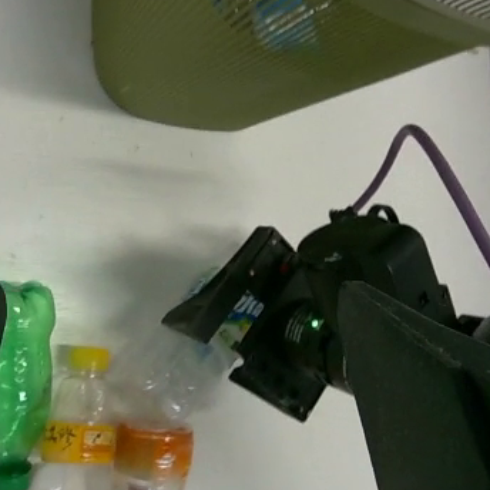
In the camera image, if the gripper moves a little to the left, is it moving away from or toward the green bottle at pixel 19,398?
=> toward
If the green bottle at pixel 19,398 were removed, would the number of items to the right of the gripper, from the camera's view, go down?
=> no
